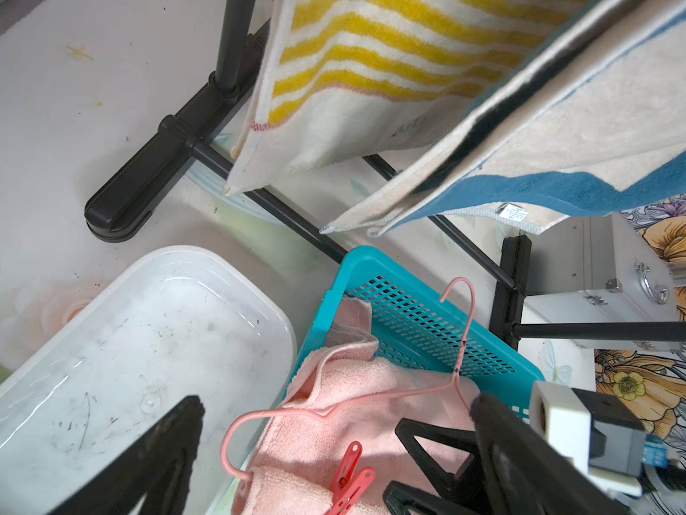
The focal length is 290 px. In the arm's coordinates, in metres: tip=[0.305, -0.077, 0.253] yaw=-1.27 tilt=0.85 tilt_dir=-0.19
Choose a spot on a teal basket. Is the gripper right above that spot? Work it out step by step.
Teal basket: at (418, 326)
Going straight down, the gripper lands at: (231, 355)
Error right in the picture ≈ 0.218 m
Error up in the picture ≈ 0.029 m
Picture right, in the arm's axes = (cos(yaw), sin(yaw)) = (cos(-1.27), sin(-1.27)) = (0.296, -0.955)
Picture up, in the arm's axes = (-sin(yaw), cos(yaw)) = (0.955, 0.296)
Move = error right * picture right + error up * picture up = 0.218 * (0.296, -0.955) + 0.029 * (0.955, 0.296) = (0.092, -0.200) m
New position = tip + move = (0.305, -0.077) + (0.092, -0.200) = (0.397, -0.277) m
Distance to move = sqrt(0.092^2 + (-0.200)^2) = 0.220 m
Lined up (within 0.02 m)? 0.220 >= 0.02, so no
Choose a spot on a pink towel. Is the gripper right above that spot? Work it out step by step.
Pink towel: at (301, 447)
Going straight down, the gripper lands at: (231, 355)
Error right in the picture ≈ 0.040 m
Error up in the picture ≈ -0.056 m
Picture right, in the arm's axes = (cos(yaw), sin(yaw)) = (cos(-1.27), sin(-1.27)) = (0.296, -0.955)
Picture up, in the arm's axes = (-sin(yaw), cos(yaw)) = (0.955, 0.296)
Move = error right * picture right + error up * picture up = 0.040 * (0.296, -0.955) + (-0.056) * (0.955, 0.296) = (-0.042, -0.055) m
New position = tip + move = (0.305, -0.077) + (-0.042, -0.055) = (0.263, -0.132) m
Distance to move = sqrt((-0.042)^2 + (-0.055)^2) = 0.069 m
Lined up (within 0.02 m)? 0.069 >= 0.02, so no
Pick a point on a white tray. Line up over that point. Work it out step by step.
White tray: at (181, 331)
Going straight down, the gripper lands at: (231, 355)
Error right in the picture ≈ -0.050 m
Error up in the picture ≈ 0.023 m
Picture right, in the arm's axes = (cos(yaw), sin(yaw)) = (cos(-1.27), sin(-1.27)) = (0.296, -0.955)
Picture up, in the arm's axes = (-sin(yaw), cos(yaw)) = (0.955, 0.296)
Move = error right * picture right + error up * picture up = -0.050 * (0.296, -0.955) + 0.023 * (0.955, 0.296) = (0.007, 0.055) m
New position = tip + move = (0.305, -0.077) + (0.007, 0.055) = (0.312, -0.022) m
Distance to move = sqrt(0.007^2 + 0.055^2) = 0.055 m
Lined up before moving (within 0.02 m)? 0.055 >= 0.02, so no
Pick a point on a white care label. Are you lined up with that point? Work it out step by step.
White care label: at (512, 211)
Going straight down, the gripper lands at: (231, 355)
Error right in the picture ≈ 0.303 m
Error up in the picture ≈ 0.159 m
Picture right, in the arm's axes = (cos(yaw), sin(yaw)) = (cos(-1.27), sin(-1.27)) = (0.296, -0.955)
Picture up, in the arm's axes = (-sin(yaw), cos(yaw)) = (0.955, 0.296)
Move = error right * picture right + error up * picture up = 0.303 * (0.296, -0.955) + 0.159 * (0.955, 0.296) = (0.242, -0.242) m
New position = tip + move = (0.305, -0.077) + (0.242, -0.242) = (0.547, -0.319) m
Distance to move = sqrt(0.242^2 + (-0.242)^2) = 0.342 m
Lined up (within 0.02 m)? 0.342 >= 0.02, so no
